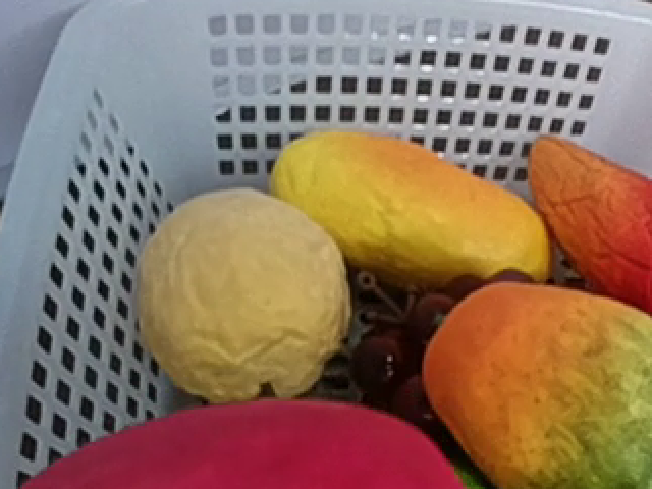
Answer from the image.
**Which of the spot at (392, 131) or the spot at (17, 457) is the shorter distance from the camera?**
The spot at (17, 457)

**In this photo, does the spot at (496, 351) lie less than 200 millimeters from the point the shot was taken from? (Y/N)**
Y

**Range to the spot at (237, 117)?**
~285 millimeters

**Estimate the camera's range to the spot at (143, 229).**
~256 millimeters

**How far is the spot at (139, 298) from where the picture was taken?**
~220 millimeters

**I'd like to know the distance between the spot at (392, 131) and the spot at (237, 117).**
~66 millimeters

